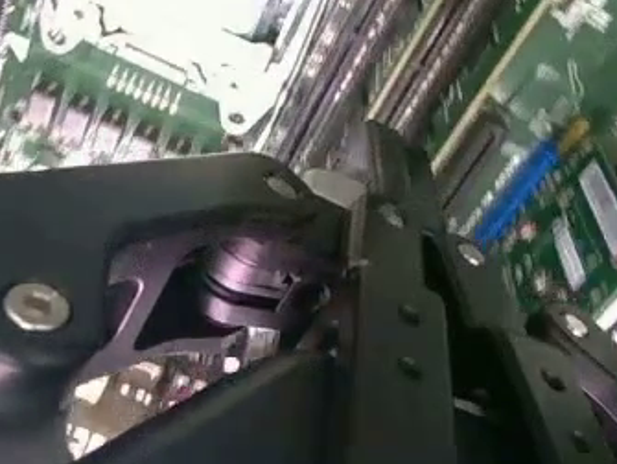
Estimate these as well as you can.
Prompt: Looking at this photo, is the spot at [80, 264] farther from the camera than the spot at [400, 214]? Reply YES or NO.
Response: NO.

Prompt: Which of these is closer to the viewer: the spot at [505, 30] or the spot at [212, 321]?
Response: The spot at [212, 321].

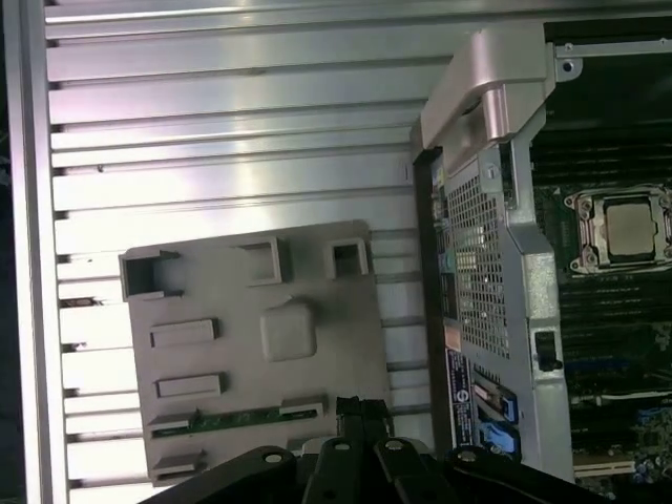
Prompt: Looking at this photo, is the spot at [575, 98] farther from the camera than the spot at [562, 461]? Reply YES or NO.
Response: YES.

